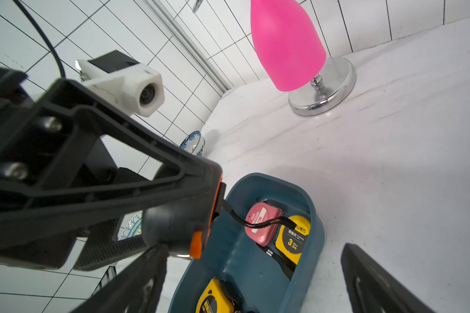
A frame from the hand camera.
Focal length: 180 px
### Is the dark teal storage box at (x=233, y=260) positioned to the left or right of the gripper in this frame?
left

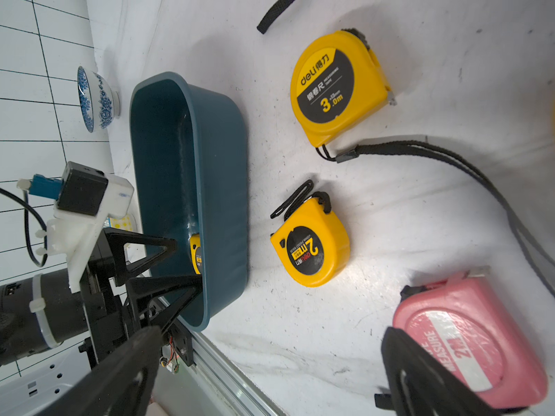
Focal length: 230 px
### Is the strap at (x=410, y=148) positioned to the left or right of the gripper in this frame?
right

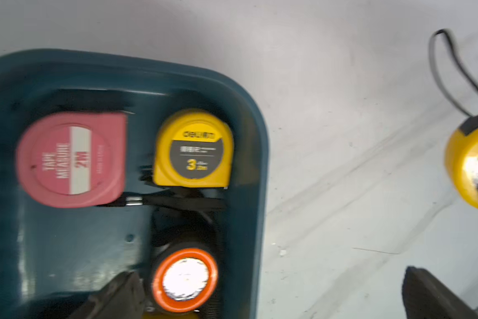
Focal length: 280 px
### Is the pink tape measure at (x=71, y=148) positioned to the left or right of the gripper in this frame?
left

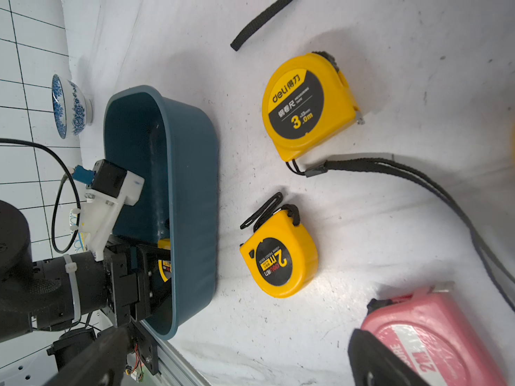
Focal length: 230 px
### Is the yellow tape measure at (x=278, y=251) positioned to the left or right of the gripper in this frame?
right

